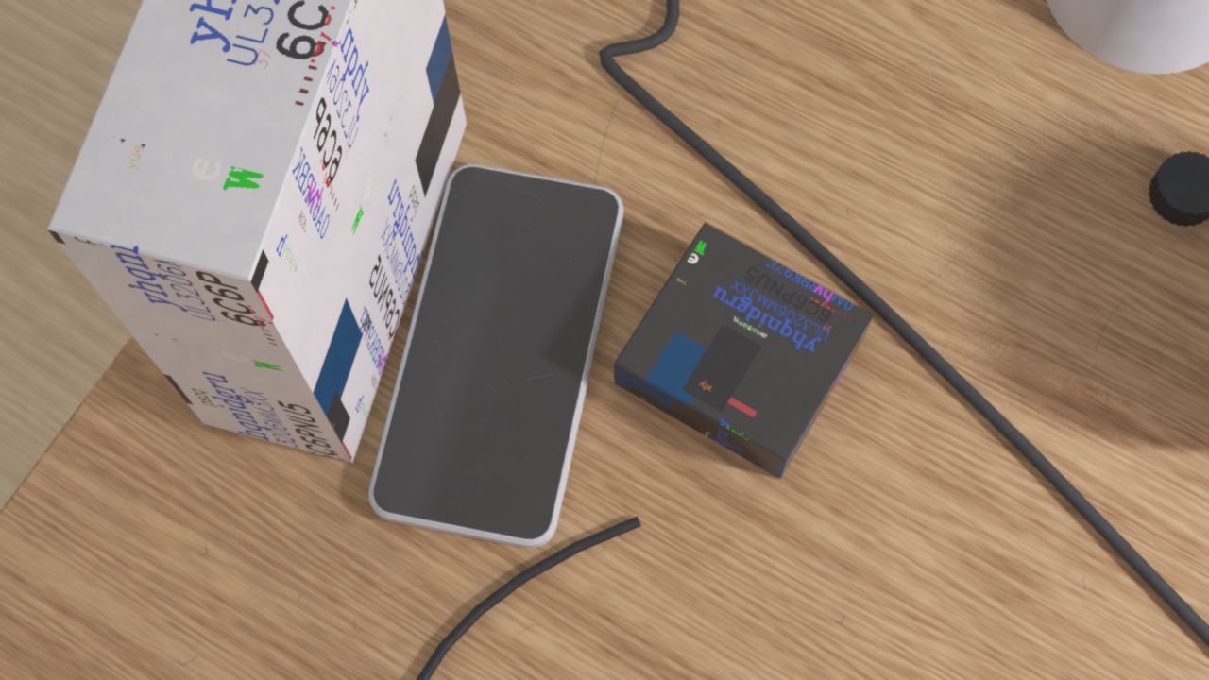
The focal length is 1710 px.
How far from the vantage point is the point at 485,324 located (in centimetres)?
68.6

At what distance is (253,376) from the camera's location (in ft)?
1.94

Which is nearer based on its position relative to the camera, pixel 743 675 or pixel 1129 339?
pixel 743 675

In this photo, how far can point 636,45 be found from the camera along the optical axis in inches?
28.76

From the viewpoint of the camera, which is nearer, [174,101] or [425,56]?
[174,101]

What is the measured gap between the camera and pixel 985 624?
2.136 feet

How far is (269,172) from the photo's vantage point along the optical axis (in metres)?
0.50

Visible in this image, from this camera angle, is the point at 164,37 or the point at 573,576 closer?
the point at 164,37

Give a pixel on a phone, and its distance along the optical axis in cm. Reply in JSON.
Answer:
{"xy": [498, 357], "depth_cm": 68.1}

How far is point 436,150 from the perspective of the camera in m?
0.68

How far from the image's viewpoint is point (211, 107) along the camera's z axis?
20.03 inches

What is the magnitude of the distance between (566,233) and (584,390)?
67 millimetres

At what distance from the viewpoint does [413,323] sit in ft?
2.25

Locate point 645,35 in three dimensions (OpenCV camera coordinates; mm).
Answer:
(18, -132, 738)

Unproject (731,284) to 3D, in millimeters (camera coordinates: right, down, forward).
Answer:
(50, -22, 670)

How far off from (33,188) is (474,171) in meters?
1.07

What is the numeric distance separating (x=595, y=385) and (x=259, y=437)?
0.14 meters

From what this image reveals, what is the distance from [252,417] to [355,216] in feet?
0.35

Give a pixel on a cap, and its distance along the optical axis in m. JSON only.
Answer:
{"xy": [1182, 189], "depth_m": 0.697}
